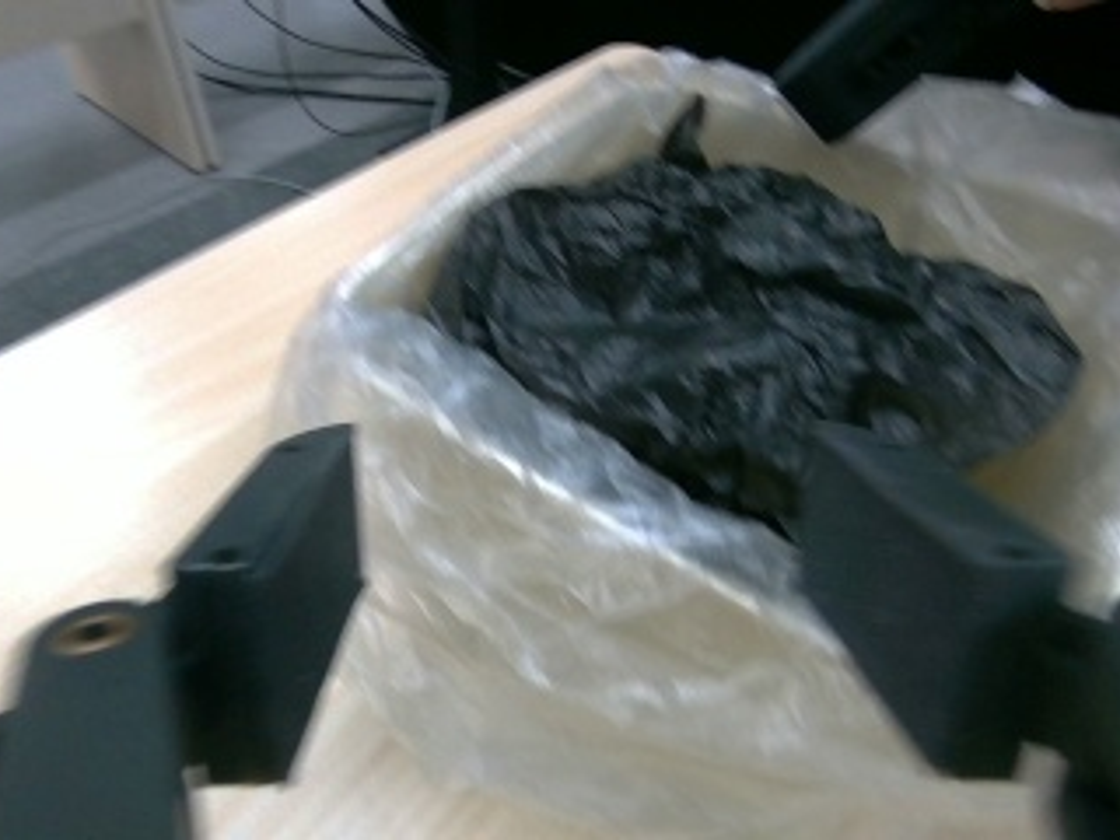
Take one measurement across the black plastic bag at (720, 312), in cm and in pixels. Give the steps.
Real span: about 11.6 cm
Opposite edges: (513, 194), (979, 459)
Apparent span = sqrt((979 - 513)^2 + (459 - 194)^2) = 536 px
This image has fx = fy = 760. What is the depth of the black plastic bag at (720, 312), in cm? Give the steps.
Distance from the camera = focal length * real span / apparent span = 760 * 11.6 / 536 = 16.4 cm
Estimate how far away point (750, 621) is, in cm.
12.0
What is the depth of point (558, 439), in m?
0.147
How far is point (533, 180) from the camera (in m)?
0.198
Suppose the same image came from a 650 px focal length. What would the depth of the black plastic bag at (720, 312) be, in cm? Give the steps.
Distance from the camera = focal length * real span / apparent span = 650 * 11.6 / 536 = 14.1 cm
